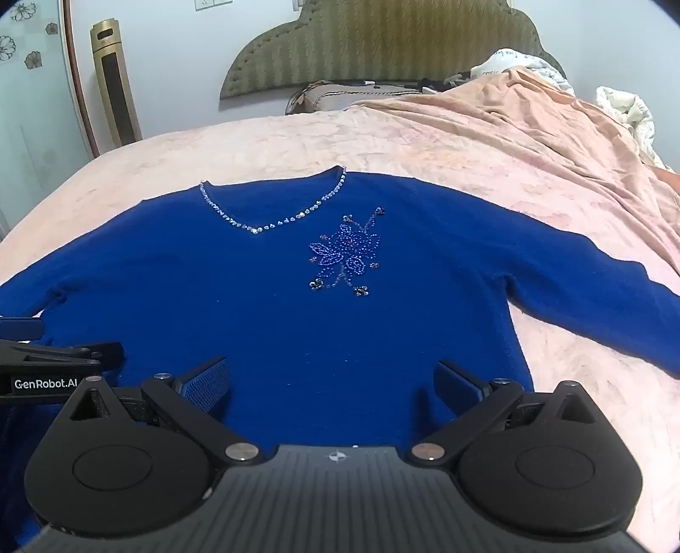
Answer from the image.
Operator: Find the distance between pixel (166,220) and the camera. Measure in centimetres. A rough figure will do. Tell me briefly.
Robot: The distance between the lens and pixel (166,220) is 30 centimetres.
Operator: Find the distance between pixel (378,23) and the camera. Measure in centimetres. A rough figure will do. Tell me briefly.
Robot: The distance between the lens and pixel (378,23) is 108 centimetres.
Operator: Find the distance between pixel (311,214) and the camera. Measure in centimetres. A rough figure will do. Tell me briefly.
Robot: The distance between the lens and pixel (311,214) is 30 centimetres.
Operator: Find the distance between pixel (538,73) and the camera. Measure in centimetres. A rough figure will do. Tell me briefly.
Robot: The distance between the lens and pixel (538,73) is 59 centimetres.
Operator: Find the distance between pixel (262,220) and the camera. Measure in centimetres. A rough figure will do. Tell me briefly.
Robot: The distance between the lens and pixel (262,220) is 30 centimetres.
